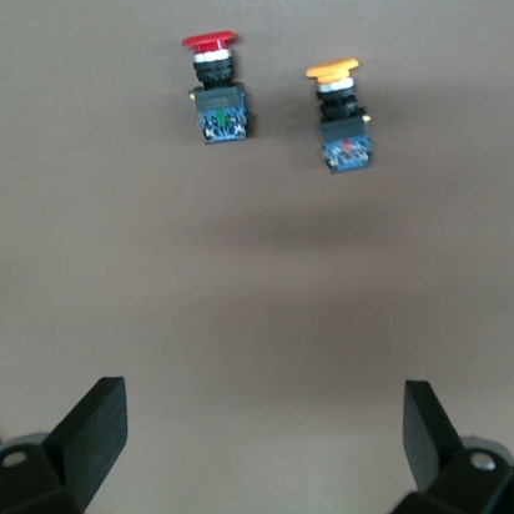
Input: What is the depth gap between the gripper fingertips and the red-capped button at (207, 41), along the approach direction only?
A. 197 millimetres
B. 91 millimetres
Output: A. 197 millimetres
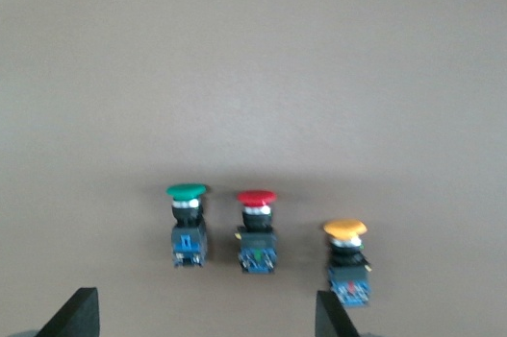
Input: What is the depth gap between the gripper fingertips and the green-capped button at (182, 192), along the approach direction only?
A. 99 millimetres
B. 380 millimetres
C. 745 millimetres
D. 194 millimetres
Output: D. 194 millimetres
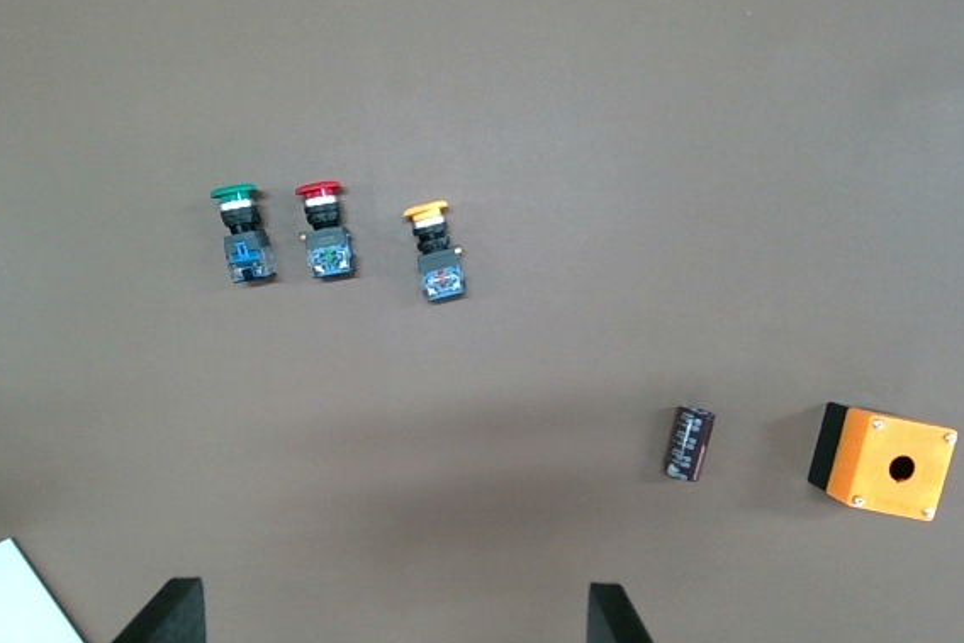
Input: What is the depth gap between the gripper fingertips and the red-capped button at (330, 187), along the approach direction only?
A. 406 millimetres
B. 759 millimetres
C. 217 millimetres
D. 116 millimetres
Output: A. 406 millimetres
